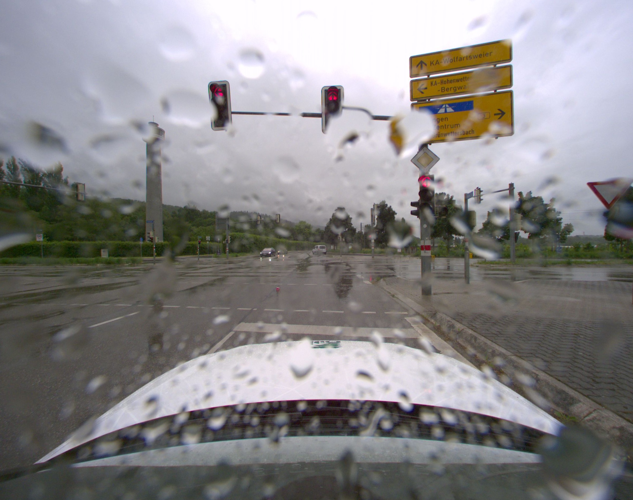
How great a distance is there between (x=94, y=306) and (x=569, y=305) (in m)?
11.9

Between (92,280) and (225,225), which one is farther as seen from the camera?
(225,225)

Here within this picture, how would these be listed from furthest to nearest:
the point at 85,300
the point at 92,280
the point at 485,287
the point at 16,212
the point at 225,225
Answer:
the point at 16,212, the point at 225,225, the point at 92,280, the point at 485,287, the point at 85,300

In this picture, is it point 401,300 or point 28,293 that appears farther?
point 28,293

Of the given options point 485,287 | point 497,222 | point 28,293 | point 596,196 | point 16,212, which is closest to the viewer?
point 596,196

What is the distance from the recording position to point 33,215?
79.2 metres

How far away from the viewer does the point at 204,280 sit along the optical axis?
38.5 feet

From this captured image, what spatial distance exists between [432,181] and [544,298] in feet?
14.0

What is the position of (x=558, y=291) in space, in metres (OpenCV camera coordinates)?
(7.33, 1.24, 7.86)

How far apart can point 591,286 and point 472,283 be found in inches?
139

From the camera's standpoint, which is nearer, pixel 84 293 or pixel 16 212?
pixel 84 293

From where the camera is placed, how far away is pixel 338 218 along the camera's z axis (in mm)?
52920

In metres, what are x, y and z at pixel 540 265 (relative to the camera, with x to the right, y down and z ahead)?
(14.39, 0.99, 16.60)

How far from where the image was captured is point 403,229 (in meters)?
7.73

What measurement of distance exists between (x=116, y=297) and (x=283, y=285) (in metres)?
5.37

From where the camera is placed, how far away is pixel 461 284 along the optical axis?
961 centimetres

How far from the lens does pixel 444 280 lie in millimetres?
10783

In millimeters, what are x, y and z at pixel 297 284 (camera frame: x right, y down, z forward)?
(-746, 1306, 10074)

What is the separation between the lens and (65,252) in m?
40.0

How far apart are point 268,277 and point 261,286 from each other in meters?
2.94

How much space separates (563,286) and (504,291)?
8.61 feet

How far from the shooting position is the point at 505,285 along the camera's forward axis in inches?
363

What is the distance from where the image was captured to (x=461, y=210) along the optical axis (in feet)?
124
